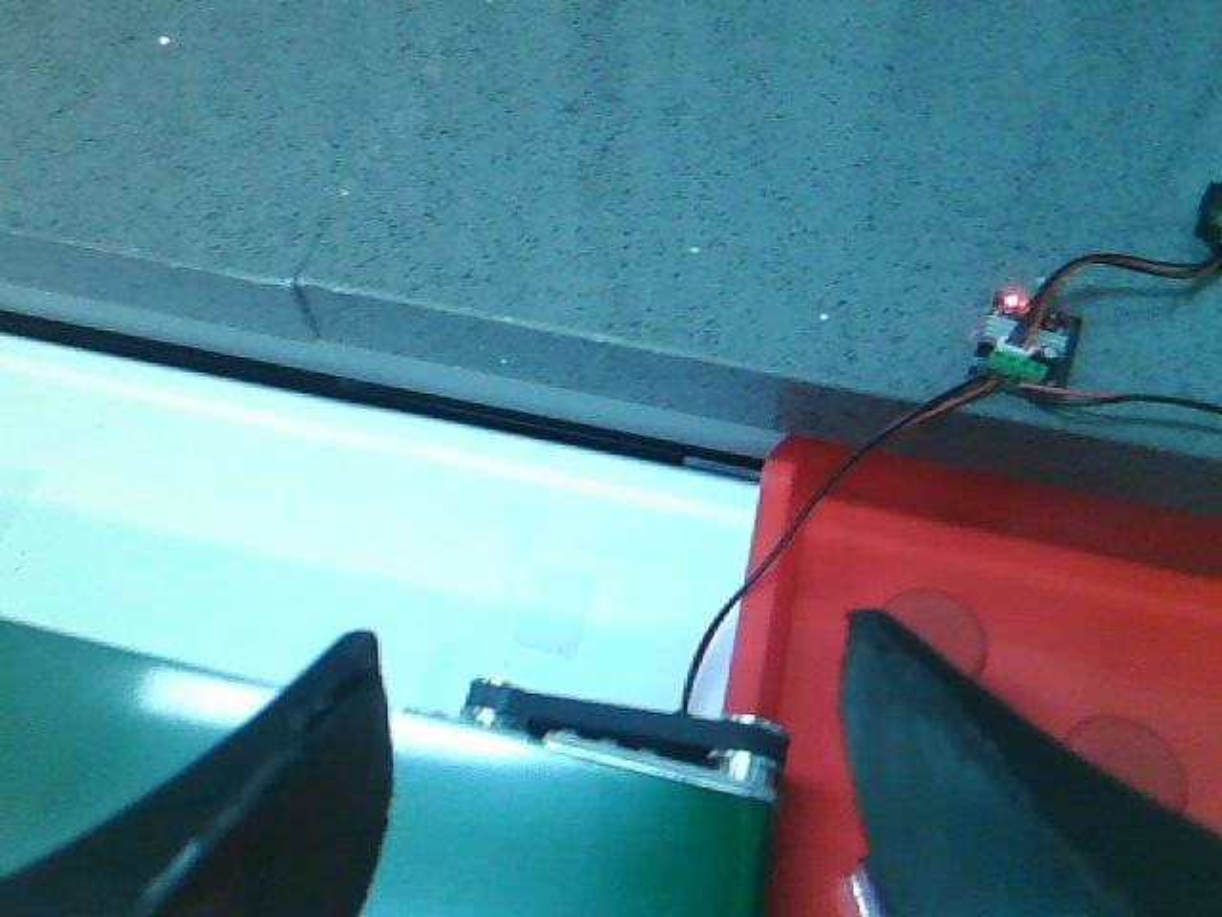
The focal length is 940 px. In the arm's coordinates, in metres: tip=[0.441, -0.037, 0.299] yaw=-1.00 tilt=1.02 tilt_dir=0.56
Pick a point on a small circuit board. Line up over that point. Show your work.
Small circuit board: pixel (1041, 362)
Going straight down, the gripper lands: below the picture
Gap right in the picture ~ 0.163 m
Gap up in the picture ~ 0.196 m
Picture right, in the arm's axes = (cos(yaw), sin(yaw)) = (cos(-1.00), sin(-1.00)) = (0.540, -0.841)
Picture up, in the arm's axes = (-sin(yaw), cos(yaw)) = (0.841, 0.540)
Move = gap right * picture right + gap up * picture up = 0.163 * (0.540, -0.841) + 0.196 * (0.841, 0.540) = (0.253, -0.031) m
Target = tip + move = (0.441, -0.037) + (0.253, -0.031) = (0.694, -0.068) m
Length of the move = sqrt(0.253**2 + (-0.031)**2) = 0.255 m
Lined up already (within 0.02 m)? 0.255 >= 0.02, so no
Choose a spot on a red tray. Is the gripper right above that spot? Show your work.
Red tray: pixel (1075, 600)
Going straight down, the gripper lands: below the picture
Gap right in the picture ~ 0.202 m
Gap up in the picture ~ 0.152 m
Picture right, in the arm's axes = (cos(yaw), sin(yaw)) = (cos(-1.00), sin(-1.00)) = (0.540, -0.841)
Picture up, in the arm's axes = (-sin(yaw), cos(yaw)) = (0.841, 0.540)
Move = gap right * picture right + gap up * picture up = 0.202 * (0.540, -0.841) + 0.152 * (0.841, 0.540) = (0.237, -0.088) m
Target = tip + move = (0.441, -0.037) + (0.237, -0.088) = (0.678, -0.125) m
Length of the move = sqrt(0.237**2 + (-0.088)**2) = 0.253 m
Lined up (within 0.02 m)? 0.253 >= 0.02, so no
